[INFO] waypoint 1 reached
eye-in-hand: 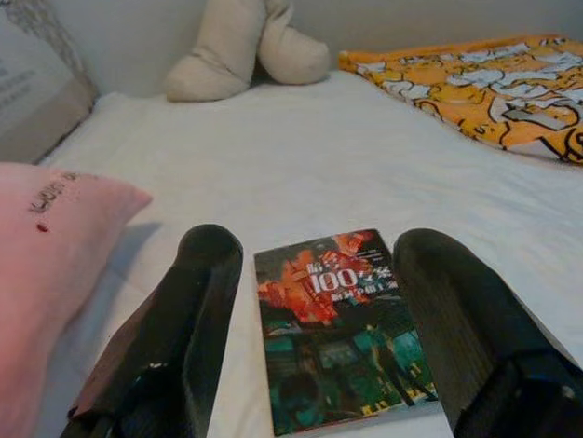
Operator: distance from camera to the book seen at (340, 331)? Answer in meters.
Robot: 0.325 m or so.
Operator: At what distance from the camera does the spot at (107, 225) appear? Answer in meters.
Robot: It's about 0.381 m away.
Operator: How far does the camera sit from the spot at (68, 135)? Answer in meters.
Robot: 0.869 m from the camera.
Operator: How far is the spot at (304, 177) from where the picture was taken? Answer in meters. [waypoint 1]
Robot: Estimated at 0.594 m.
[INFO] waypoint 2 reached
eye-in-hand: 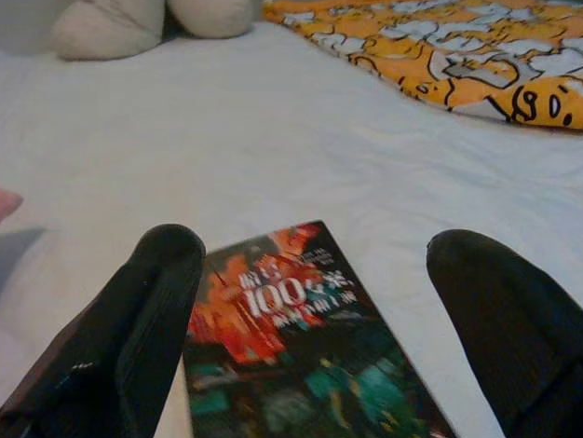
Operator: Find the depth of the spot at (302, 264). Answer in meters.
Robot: About 0.315 m.
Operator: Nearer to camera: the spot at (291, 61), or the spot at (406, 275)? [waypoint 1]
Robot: The closer one is the spot at (406, 275).
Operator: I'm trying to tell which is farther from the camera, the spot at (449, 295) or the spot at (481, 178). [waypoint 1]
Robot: The spot at (481, 178) is further.
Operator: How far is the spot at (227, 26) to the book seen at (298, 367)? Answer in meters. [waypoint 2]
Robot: About 0.868 m apart.
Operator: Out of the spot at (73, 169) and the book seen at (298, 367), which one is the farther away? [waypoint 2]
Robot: The spot at (73, 169), it's more distant.
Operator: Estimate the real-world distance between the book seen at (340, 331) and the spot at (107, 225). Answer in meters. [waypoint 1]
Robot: It comes to 0.250 m.
